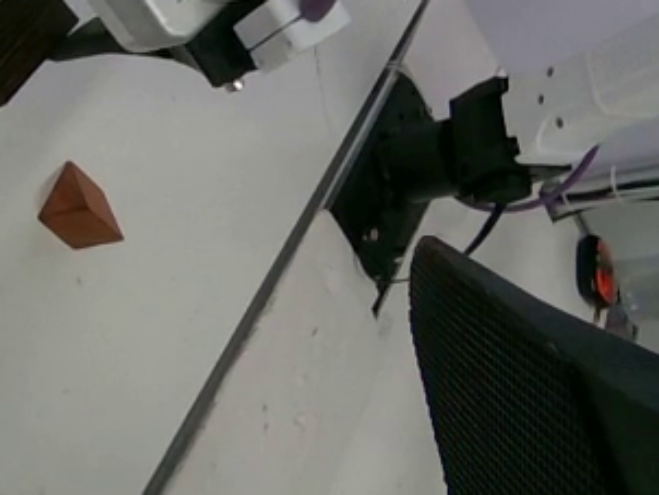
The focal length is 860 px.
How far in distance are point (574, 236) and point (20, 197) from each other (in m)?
0.805

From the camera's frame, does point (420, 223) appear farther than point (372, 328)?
Yes

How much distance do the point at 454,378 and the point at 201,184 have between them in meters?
0.437

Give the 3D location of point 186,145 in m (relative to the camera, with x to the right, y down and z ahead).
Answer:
(-0.092, -0.066, 0.542)

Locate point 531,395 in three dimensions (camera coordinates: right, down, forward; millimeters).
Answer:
(22, 16, 101)

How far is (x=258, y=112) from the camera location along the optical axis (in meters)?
0.610

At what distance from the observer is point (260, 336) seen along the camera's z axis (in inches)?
22.41

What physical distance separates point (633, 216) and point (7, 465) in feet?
3.049

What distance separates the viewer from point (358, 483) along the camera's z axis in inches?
26.01

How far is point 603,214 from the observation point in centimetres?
115.3

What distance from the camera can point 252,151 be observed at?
59.6 cm

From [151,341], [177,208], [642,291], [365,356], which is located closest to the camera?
[151,341]

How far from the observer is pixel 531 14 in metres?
0.917

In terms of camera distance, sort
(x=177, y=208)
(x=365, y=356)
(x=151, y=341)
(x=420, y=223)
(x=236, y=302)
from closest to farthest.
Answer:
(x=151, y=341)
(x=177, y=208)
(x=236, y=302)
(x=365, y=356)
(x=420, y=223)

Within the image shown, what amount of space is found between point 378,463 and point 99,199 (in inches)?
13.50

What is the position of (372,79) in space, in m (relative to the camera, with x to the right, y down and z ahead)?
(0.037, -0.148, 0.753)

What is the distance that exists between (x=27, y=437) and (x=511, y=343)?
1.197ft

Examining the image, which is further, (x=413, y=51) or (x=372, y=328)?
(x=413, y=51)

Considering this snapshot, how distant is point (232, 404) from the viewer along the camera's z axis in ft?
1.764

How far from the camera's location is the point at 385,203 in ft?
2.348

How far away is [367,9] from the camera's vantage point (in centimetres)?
76.5

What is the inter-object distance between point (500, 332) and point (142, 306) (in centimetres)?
40.4

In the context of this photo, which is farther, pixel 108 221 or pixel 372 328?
pixel 372 328
